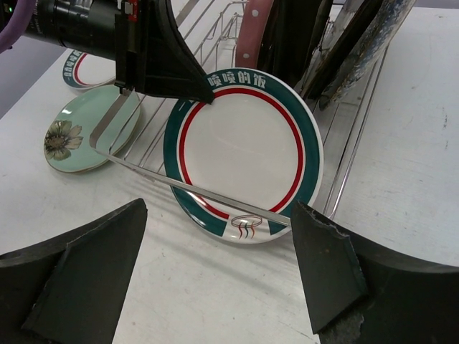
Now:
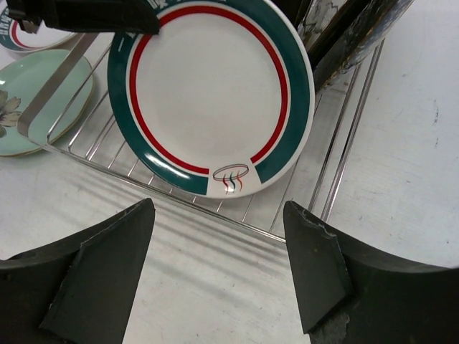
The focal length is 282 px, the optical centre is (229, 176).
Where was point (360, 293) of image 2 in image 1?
on the gripper
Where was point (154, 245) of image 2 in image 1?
[194, 242]
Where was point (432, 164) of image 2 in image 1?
[443, 164]
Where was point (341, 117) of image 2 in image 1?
[355, 127]
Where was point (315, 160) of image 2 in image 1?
[333, 166]
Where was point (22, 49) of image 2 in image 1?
[81, 87]
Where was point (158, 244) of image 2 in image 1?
[198, 241]
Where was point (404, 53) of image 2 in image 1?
[413, 68]
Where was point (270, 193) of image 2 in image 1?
hidden
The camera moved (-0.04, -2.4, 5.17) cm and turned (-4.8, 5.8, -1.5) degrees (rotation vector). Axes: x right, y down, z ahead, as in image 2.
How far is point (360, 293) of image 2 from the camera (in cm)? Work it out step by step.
Match in image 1: it moves with the camera, so can't triangulate
Depth by eye ≈ 6.3 cm
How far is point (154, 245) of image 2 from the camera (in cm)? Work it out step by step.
Match in image 1: (194, 242)
Lens distortion: small
Corrected for the turn = (194, 242) rotated by (4.8, -5.8, 1.5) degrees = (164, 217)
Disparity in y = 217 - 245 = -28 px
Pixels from centre = 217 - 176 = 41 px
Depth = (focal length × move down - pixels from centre × move ahead) / disparity = (282 × (-2.4) - 41 × 5.17) / (-28) = (-676.8 - 211.97) / (-28) = -888.77 / (-28) = 31.7 cm
